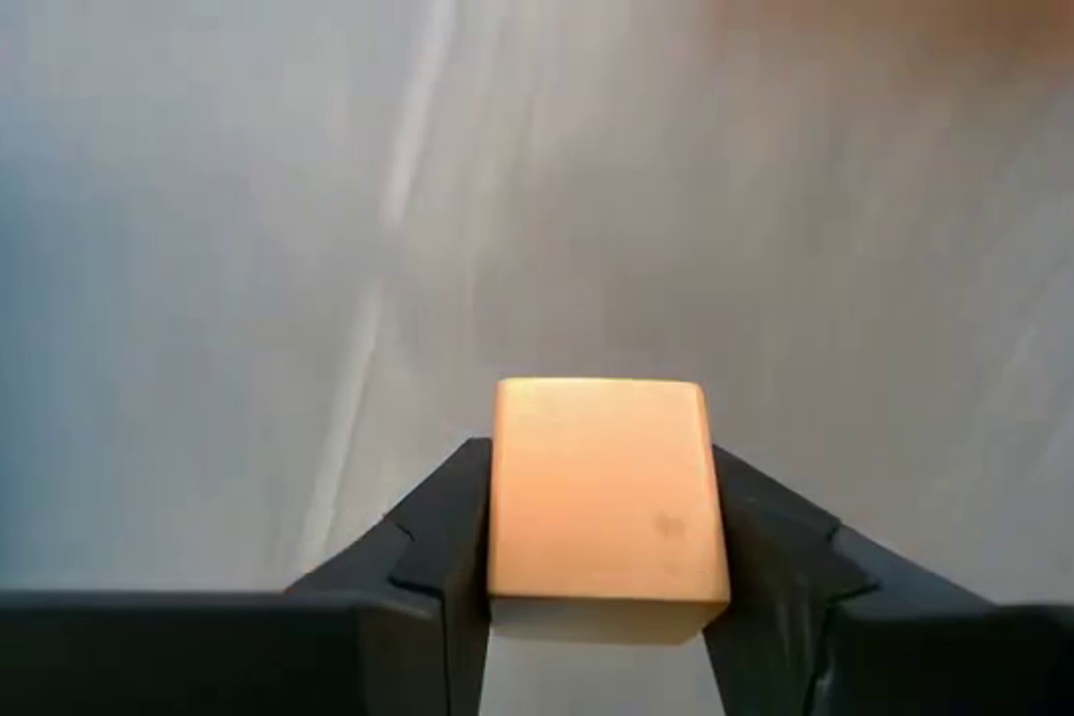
How far away does the tan block sit from the point where this was shot, in cm? Roughly is fine.
8 cm

Give your best guess for how wide the tan block is. Answer in cm. Roughly is fine.
3 cm

